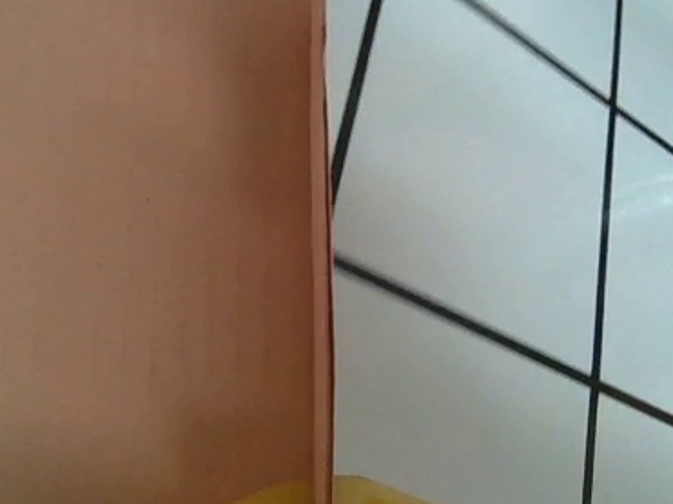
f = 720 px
Could you check if the panel at pixel (19,269) is closer to the camera than 5 centimetres?
no
Point (483,9) — depth, in centimetres?
22.5
Where along the depth axis is point (463,470), counting from the camera, in centimetres?
17.7
Between point (641,452) and the panel at pixel (19,269), what's the distance, in centimetres?
18.6
How far does point (452,483) sit from point (463,470), in centimetres?
0.5
